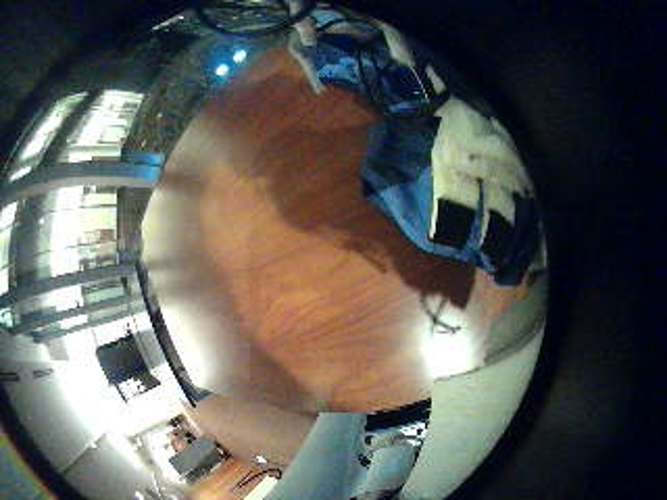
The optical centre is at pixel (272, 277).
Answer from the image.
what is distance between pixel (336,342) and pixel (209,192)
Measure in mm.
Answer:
268
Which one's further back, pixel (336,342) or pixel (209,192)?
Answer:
pixel (209,192)
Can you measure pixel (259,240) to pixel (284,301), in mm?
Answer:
76
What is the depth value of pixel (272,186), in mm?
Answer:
158
